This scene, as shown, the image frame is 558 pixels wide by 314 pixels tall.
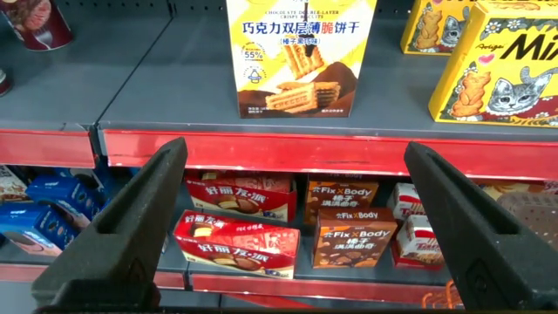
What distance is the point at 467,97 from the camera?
276 millimetres

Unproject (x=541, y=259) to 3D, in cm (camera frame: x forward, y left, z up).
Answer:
(6.9, -6.4, -2.5)

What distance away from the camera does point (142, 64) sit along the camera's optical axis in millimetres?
390

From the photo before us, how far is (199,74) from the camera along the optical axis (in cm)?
37.1

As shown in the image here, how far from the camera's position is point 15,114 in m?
0.318

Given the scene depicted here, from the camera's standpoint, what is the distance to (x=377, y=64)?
1.270ft

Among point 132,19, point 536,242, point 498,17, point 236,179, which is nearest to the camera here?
point 536,242

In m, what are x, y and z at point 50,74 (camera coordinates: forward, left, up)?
(0.376, 0.298, 0.108)

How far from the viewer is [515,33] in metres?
0.232

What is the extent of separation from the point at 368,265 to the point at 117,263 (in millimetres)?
611

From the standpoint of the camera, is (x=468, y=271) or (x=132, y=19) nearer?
(x=468, y=271)

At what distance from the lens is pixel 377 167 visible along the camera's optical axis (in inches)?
11.99

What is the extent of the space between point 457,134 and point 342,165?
12.0cm

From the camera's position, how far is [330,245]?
21.30 inches

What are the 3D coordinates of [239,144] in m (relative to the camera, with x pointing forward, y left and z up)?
(0.303, 0.039, 0.013)

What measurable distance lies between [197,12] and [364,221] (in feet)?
1.557

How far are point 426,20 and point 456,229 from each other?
36.7 centimetres

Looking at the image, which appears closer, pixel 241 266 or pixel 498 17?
pixel 498 17

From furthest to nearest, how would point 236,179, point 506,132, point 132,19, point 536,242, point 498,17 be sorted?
point 236,179
point 132,19
point 506,132
point 498,17
point 536,242

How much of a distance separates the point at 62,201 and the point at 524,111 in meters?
0.757

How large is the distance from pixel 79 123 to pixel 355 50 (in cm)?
29.2

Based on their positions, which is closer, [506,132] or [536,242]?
[536,242]

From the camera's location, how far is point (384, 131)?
293 millimetres
